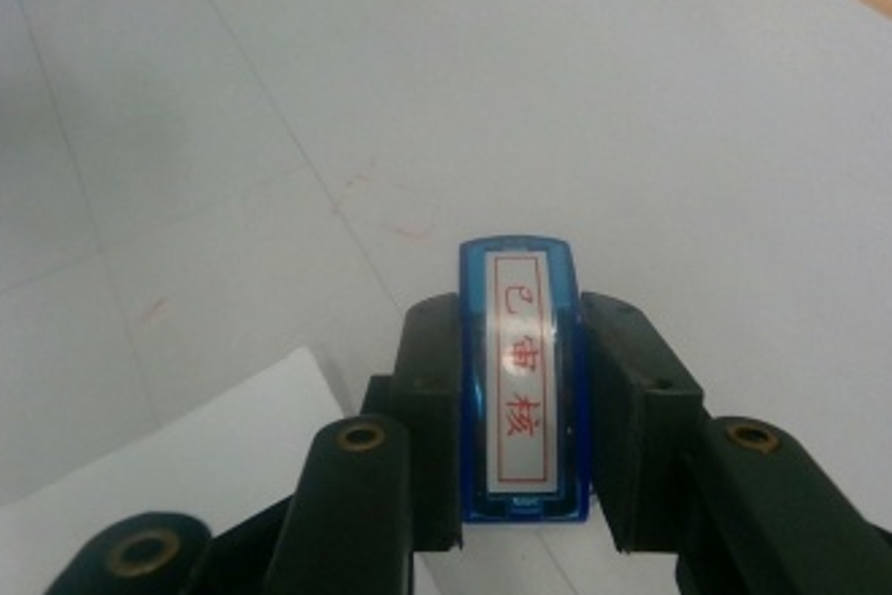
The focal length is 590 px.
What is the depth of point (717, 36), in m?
0.30
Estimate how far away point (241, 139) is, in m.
0.27
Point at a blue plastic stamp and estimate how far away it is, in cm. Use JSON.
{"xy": [525, 477], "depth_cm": 8.6}
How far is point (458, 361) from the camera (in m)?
0.08
